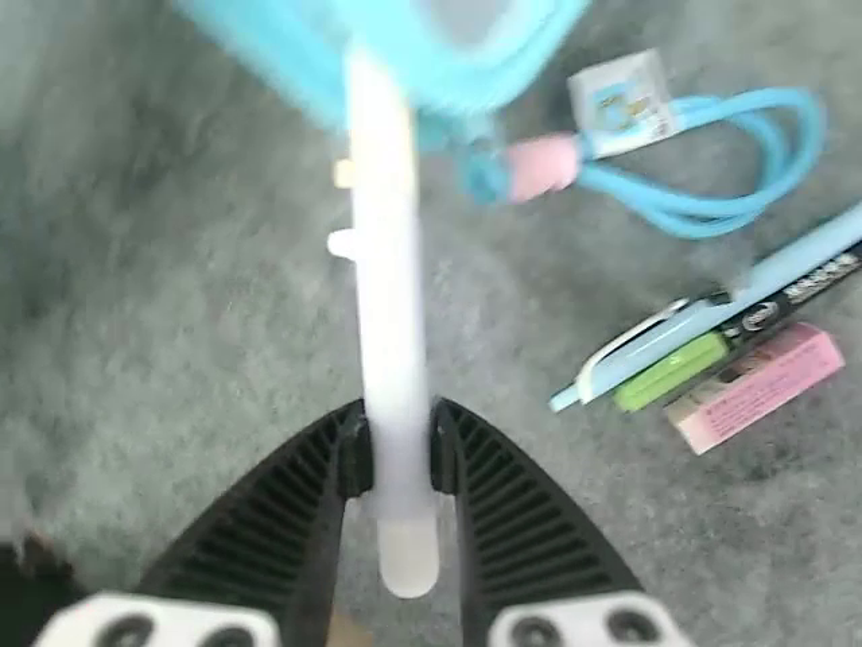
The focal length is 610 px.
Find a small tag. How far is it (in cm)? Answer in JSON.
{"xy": [621, 100], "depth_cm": 19.8}
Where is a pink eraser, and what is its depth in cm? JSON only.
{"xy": [800, 356], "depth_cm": 21.5}
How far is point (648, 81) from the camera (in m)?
0.20
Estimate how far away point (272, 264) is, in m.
0.21
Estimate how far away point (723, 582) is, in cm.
24.8
